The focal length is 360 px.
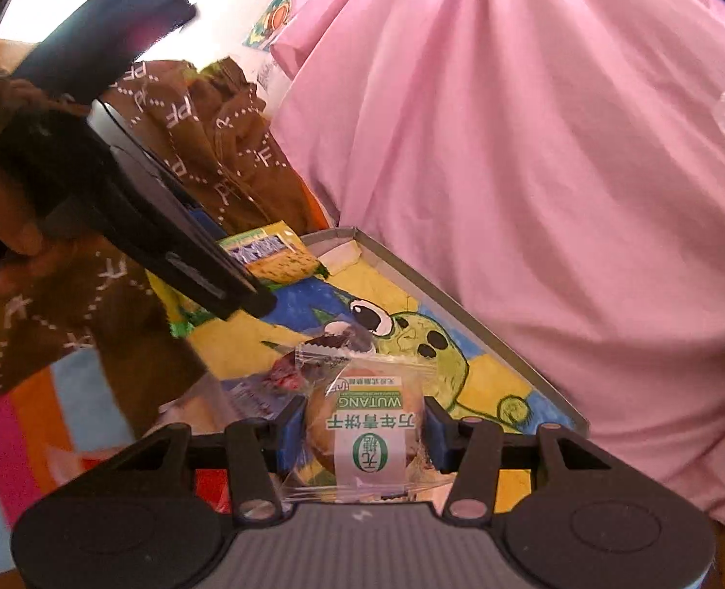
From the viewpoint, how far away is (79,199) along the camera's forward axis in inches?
3.75

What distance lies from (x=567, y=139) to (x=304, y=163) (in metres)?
0.34

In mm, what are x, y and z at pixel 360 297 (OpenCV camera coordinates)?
(-2, 3, 379)

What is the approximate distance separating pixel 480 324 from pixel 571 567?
1.122 feet

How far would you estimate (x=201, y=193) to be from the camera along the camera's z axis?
32.3cm

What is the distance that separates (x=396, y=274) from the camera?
0.41 metres

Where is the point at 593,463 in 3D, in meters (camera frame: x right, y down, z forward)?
(0.054, 0.039, 0.065)

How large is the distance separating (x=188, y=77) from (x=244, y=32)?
527 mm

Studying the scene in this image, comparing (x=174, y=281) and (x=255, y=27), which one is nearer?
(x=174, y=281)

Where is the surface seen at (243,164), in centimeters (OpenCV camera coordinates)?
(-12.6, -13.9, 35.0)

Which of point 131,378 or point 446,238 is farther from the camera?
point 446,238

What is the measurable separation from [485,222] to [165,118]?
0.36 metres

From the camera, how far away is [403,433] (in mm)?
113

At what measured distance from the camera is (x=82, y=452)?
143mm

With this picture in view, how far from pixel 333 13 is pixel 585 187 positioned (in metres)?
0.47

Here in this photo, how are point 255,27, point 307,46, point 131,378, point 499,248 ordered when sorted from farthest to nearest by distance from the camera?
1. point 255,27
2. point 307,46
3. point 499,248
4. point 131,378

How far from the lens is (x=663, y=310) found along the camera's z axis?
0.904 feet

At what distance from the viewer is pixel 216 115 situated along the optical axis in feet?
1.14

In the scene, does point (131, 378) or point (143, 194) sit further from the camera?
point (131, 378)

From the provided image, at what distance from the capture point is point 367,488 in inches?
4.24

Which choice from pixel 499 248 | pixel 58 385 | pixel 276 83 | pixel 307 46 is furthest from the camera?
pixel 276 83

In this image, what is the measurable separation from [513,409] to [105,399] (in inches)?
14.10

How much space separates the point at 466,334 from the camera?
1.218 feet
